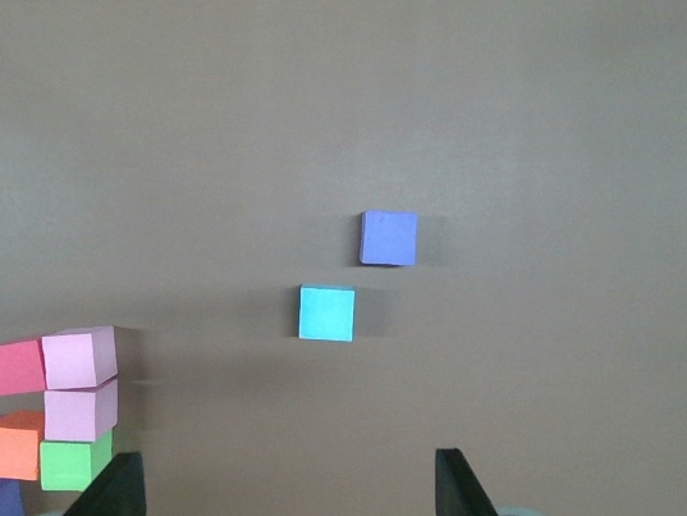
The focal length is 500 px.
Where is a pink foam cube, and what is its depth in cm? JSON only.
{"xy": [15, 361], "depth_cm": 56.9}
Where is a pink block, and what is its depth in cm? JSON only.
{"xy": [81, 355], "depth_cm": 56.7}
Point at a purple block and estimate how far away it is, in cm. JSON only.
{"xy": [81, 415], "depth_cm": 57.1}
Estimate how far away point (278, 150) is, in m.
0.608
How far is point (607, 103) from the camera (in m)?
0.599
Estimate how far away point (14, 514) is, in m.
0.629
